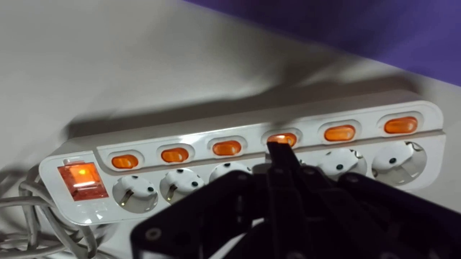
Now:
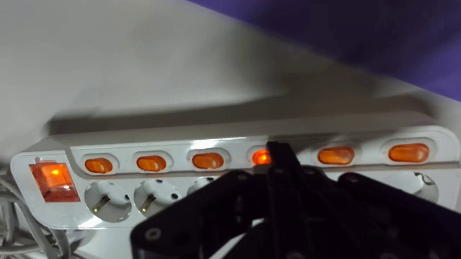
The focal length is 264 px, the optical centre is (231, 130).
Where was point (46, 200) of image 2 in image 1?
[74, 199]
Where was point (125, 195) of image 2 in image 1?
[148, 188]
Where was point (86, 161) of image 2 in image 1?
[113, 158]
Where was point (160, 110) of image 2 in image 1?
[175, 107]
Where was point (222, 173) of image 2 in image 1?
[239, 158]
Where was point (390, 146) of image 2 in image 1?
[385, 121]
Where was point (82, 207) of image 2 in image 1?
[110, 202]
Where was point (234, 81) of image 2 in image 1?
[243, 74]
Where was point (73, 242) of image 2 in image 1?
[97, 239]
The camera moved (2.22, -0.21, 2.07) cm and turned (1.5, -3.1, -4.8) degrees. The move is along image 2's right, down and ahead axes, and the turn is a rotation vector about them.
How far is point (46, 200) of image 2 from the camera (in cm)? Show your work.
Match in image 1: (74, 199)
Lens distortion: small
Without the rotation = (74, 199) rotated by (-1.5, 3.1, 4.8) degrees = (87, 192)
Parallax in x = 87 − 46 = 41 px
Pixels from centre = 87 − 231 = -144 px
Depth = (focal length × move right − pixels from centre × move ahead) ÷ parallax = (264 × 2.22 − (-144) × 2.07) ÷ 41 = (586.08 − (-298.08)) ÷ 41 = 884.16 ÷ 41 = 21.6 cm
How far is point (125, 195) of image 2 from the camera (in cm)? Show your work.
Match in image 1: (148, 188)
Lens distortion: small
Without the rotation = (148, 188) rotated by (-1.5, 3.1, 4.8) degrees = (158, 188)
Parallax in x = 158 − 125 = 33 px
Pixels from centre = 158 − 231 = -73 px
Depth = (focal length × move right − pixels from centre × move ahead) ÷ parallax = (264 × 2.22 − (-73) × 2.07) ÷ 33 = (586.08 − (-151.11)) ÷ 33 = 737.19 ÷ 33 = 22.3 cm
